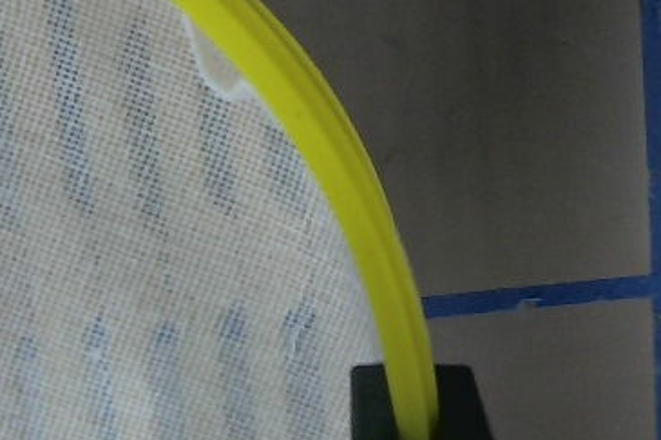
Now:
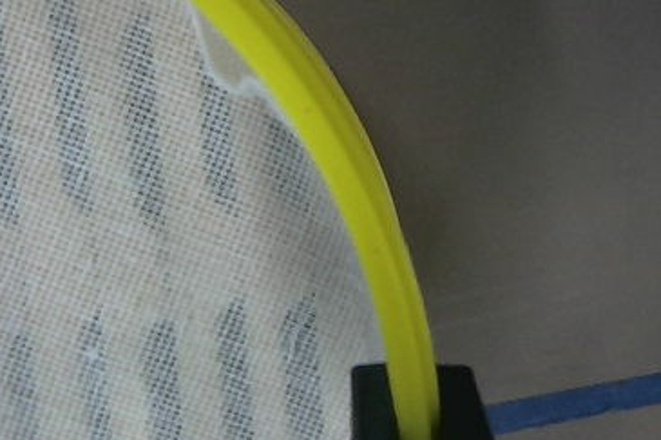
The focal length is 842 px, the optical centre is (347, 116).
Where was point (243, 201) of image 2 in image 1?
moved
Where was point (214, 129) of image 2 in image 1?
moved
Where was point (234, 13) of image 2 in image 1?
moved
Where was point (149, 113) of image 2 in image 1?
moved
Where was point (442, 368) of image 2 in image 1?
on the gripper
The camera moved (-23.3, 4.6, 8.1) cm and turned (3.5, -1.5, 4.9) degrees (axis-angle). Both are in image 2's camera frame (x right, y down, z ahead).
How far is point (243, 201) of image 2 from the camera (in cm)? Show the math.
Match in image 1: it moved, so can't triangulate
Depth: about 16.6 cm
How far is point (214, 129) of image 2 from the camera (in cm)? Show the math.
Match in image 1: it moved, so can't triangulate
Depth: about 16.5 cm
